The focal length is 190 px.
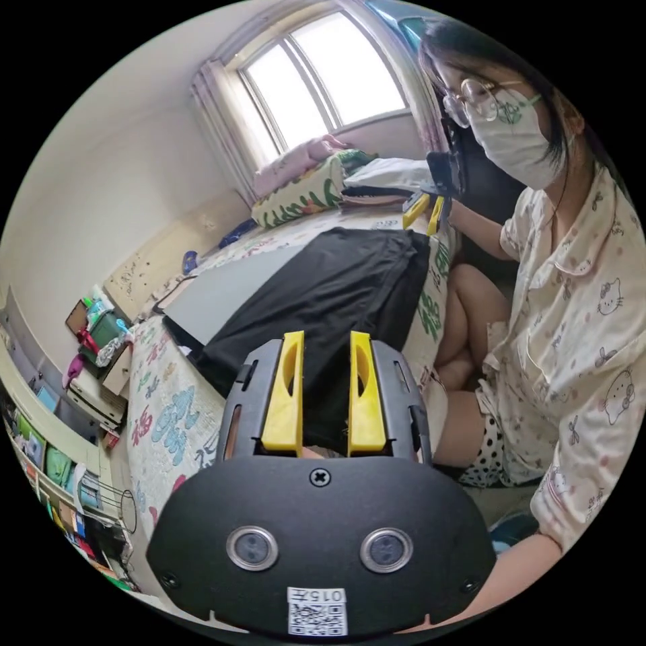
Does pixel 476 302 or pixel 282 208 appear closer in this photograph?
pixel 476 302

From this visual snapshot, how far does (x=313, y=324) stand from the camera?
34.8 centimetres

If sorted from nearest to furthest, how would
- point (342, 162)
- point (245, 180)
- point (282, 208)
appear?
point (342, 162), point (282, 208), point (245, 180)

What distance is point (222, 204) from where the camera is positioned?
2.186 m

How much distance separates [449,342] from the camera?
63.1 centimetres

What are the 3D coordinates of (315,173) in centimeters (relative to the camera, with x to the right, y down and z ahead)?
(-9.2, -109.0, 105.8)

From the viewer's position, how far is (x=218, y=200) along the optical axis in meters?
2.125

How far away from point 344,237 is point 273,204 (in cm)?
125.5

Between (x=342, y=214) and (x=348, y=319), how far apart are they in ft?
2.895

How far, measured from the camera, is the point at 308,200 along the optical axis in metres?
1.196

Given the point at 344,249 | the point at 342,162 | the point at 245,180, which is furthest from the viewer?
the point at 245,180

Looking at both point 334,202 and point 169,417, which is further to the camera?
point 334,202

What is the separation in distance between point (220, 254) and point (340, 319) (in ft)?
6.606

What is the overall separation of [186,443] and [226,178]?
3.361m

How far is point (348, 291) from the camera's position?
14.86 inches

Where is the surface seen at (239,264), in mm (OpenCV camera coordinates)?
(-512, -376, 980)

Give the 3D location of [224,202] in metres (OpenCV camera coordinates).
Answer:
(-1.553, -1.892, 2.198)

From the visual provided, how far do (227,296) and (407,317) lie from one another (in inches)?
25.16

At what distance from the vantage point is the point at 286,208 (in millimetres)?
1353

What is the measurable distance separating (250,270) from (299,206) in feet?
2.831

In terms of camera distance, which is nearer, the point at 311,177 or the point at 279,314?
the point at 279,314

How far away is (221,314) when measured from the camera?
0.562 m

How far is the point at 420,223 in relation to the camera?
580mm
